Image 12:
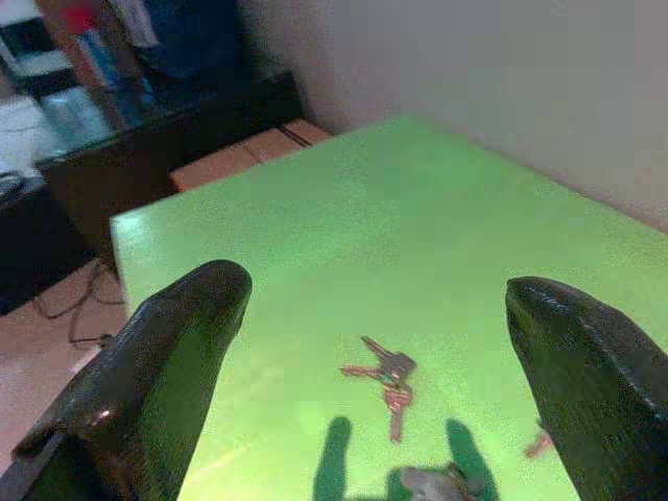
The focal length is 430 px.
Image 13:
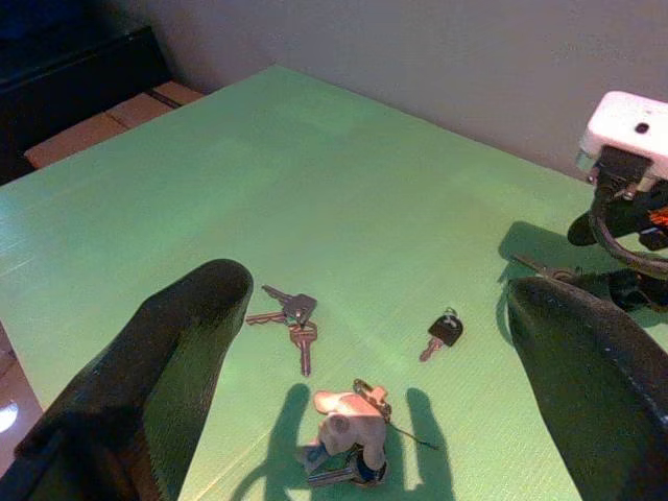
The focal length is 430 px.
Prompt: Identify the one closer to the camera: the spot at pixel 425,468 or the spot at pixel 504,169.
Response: the spot at pixel 425,468

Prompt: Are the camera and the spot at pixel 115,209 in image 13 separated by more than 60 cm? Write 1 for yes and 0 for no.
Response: 0

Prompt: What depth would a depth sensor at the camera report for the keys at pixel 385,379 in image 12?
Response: about 31.2 cm

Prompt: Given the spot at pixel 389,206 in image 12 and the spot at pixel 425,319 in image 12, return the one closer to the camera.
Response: the spot at pixel 425,319 in image 12

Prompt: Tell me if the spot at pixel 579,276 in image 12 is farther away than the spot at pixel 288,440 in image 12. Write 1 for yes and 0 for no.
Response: 1

